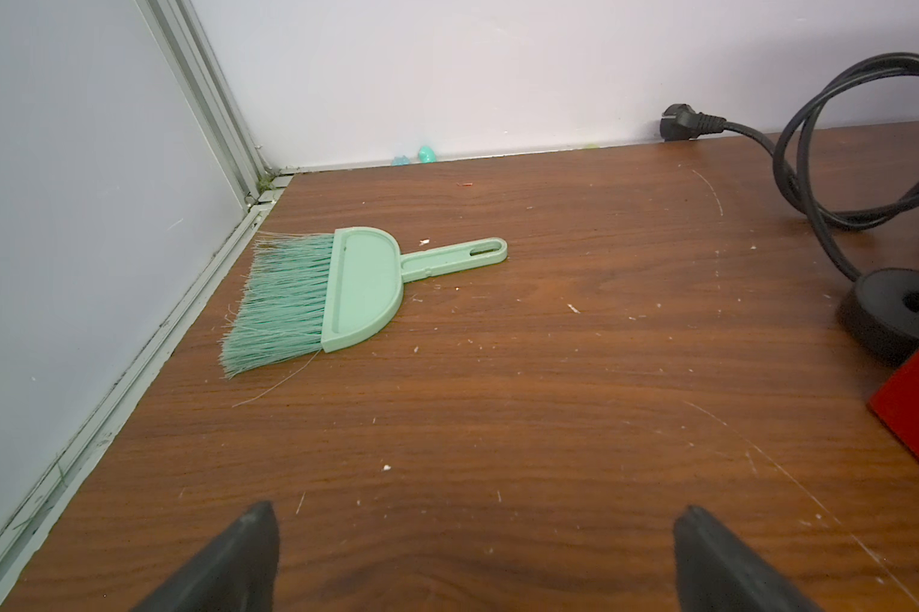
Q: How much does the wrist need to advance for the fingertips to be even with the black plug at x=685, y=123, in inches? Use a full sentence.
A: The black plug at x=685, y=123 lies ahead of the gripper tips, along the gripper axis, by 13.6 in.
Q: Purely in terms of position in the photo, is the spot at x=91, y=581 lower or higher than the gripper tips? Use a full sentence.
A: The spot at x=91, y=581 is lower in the photo.
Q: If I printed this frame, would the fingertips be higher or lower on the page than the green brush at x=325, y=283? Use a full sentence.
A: In the frame, the fingertips appear lower than the green brush at x=325, y=283.
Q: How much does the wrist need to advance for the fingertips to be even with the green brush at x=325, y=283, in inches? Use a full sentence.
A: The green brush at x=325, y=283 lies ahead of the gripper tips, along the gripper axis, by 7.4 in.
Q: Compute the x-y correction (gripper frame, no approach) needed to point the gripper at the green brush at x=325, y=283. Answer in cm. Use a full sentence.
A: The in-plane displacement from the gripper axis to the green brush at x=325, y=283 amounts to 10.3 cm left and 5.0 cm down.
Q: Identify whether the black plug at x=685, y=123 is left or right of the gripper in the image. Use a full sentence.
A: To center on the black plug at x=685, y=123, the arm must translate right.
